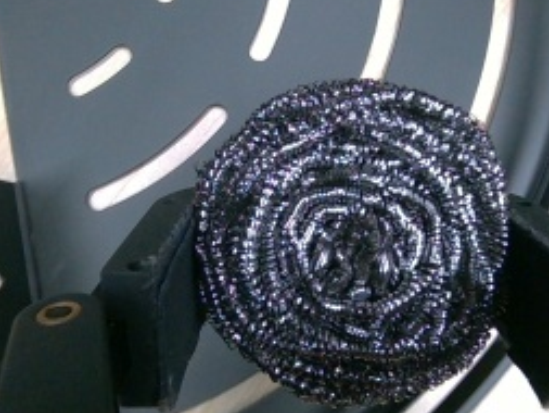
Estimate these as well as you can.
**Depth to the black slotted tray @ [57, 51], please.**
About 17.3 centimeters.

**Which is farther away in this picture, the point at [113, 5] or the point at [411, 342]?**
The point at [113, 5].

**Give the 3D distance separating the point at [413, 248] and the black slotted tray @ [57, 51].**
About 15.3 centimeters.

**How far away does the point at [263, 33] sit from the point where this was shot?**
About 16.9 centimeters.

